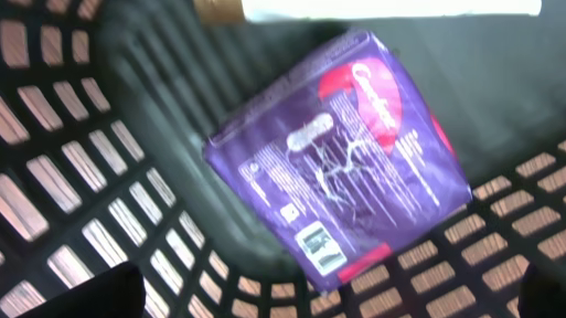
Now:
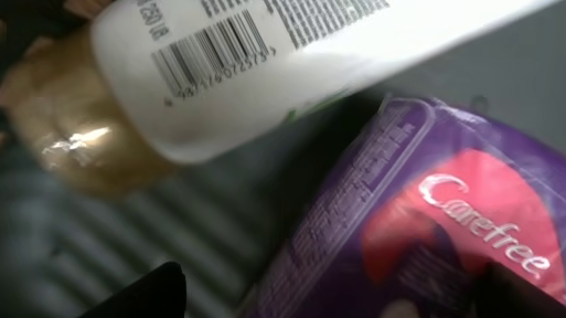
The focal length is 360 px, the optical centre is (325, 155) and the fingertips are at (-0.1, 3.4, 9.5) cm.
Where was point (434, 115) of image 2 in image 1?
[368, 39]
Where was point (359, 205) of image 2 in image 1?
[324, 65]
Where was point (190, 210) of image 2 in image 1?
[225, 48]
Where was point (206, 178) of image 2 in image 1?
[240, 35]
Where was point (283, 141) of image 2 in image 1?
[289, 31]
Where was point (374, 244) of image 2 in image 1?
[326, 81]
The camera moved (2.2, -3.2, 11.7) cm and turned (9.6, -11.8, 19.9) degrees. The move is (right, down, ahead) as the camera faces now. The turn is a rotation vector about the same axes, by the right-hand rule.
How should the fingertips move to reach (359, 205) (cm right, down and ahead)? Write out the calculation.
Match in image 1: (324, 65)
Lens distortion: small
Without the rotation = (324, 65) rotated by (-9.6, 11.8, -19.9) degrees = (377, 118)
Shift in y = 118 - 205 = -87 px
Pixels from centre = 118 - 155 = -37 px
Depth = (focal length * move down - pixels from centre * move ahead) / shift = (360 * (-3.2) - (-37) * 11.7) / (-87) = (-1152 - (-432.9)) / (-87) = -719.1 / (-87) = 8.3 cm
Right of the camera = (x - centre x) * depth / focal length = (359 - 325) * 8.3 / 360 = 0.8 cm
Down from the camera = (y - centre y) * depth / focal length = (205 - 155) * 8.3 / 360 = 1.2 cm
Offset = (right, down, depth) - fingertips = (0.8, 1.2, 8.3) - (-0.1, 3.4, 9.5) = (0.9, -2.2, -1.2) cm
Between the fingers? no
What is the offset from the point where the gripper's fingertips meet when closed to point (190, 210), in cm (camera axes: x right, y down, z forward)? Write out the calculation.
Match in image 1: (225, 48)
Lens distortion: small
Without the rotation = (225, 48) rotated by (-9.6, 11.8, -19.9) degrees = (284, 138)
Shift in x = 284 - 190 = 94 px
Pixels from centre = 284 - 325 = -41 px
Depth = (focal length * move right - pixels from centre * move ahead) / shift = (360 * 2.2 - (-41) * 11.7) / 94 = (792 - (-479.7)) / 94 = 1271.7 / 94 = 13.5 cm
Right of the camera = (x - centre x) * depth / focal length = (190 - 325) * 13.5 / 360 = -5.1 cm
Down from the camera = (y - centre y) * depth / focal length = (210 - 155) * 13.5 / 360 = 2.1 cm
Offset = (right, down, depth) - fingertips = (-5.1, 2.1, 13.5) - (-0.1, 3.4, 9.5) = (-5.0, -1.3, 4.0) cm
Between the fingers? no
